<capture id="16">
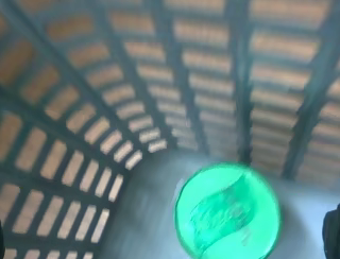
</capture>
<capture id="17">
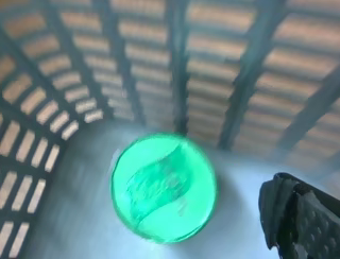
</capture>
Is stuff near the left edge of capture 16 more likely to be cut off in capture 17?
yes
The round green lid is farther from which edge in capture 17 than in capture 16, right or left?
right
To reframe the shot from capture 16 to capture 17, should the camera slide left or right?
right
